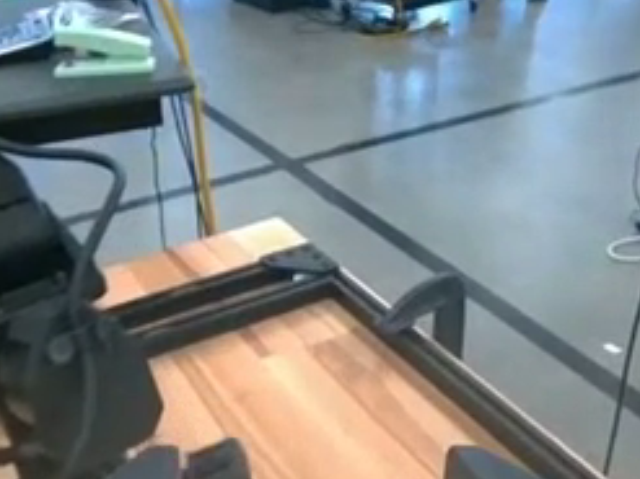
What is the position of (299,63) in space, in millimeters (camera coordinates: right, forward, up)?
(-117, 4398, 884)

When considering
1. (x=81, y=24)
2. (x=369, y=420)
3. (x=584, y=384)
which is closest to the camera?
(x=369, y=420)

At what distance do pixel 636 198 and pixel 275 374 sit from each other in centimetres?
249.6

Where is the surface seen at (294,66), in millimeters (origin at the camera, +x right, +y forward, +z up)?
(-142, 4362, 864)

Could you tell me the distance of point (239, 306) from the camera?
809 mm

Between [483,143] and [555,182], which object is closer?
[555,182]

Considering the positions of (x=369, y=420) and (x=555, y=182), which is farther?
(x=555, y=182)

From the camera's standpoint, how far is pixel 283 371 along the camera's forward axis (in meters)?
0.739

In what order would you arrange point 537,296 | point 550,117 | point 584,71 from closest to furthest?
point 537,296 < point 550,117 < point 584,71

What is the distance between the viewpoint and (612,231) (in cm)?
274.8

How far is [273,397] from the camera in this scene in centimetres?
70.9

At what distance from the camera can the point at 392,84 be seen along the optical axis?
4058mm

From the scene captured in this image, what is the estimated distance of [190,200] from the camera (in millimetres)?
2898

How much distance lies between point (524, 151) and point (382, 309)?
8.695ft

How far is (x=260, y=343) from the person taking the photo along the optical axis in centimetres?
78.0

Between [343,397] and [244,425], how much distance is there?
9.0 centimetres

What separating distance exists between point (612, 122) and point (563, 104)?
0.261 m

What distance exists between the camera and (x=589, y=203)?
2934mm

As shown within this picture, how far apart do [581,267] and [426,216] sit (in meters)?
0.545

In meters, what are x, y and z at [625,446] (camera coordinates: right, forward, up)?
(0.672, 1.876, -0.461)

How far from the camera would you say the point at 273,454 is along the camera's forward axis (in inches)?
25.44

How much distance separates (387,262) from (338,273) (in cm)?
176.6
